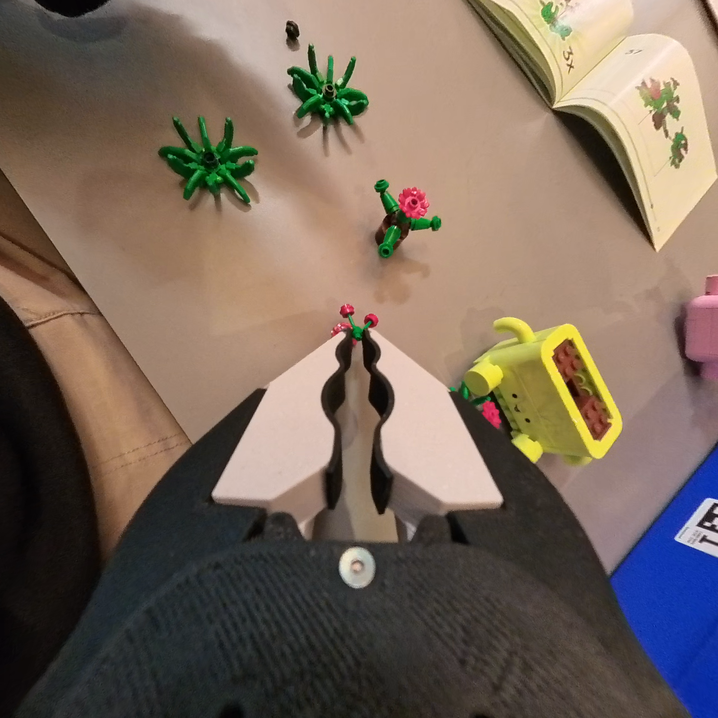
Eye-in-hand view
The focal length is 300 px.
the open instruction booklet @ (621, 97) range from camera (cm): 20.0
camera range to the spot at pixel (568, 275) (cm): 20.7
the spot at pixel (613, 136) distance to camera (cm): 20.0
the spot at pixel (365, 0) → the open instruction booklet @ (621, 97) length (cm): 17.7
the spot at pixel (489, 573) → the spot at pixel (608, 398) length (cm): 15.5
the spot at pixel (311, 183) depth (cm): 16.9
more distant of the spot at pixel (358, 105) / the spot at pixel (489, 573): spot at pixel (358, 105)
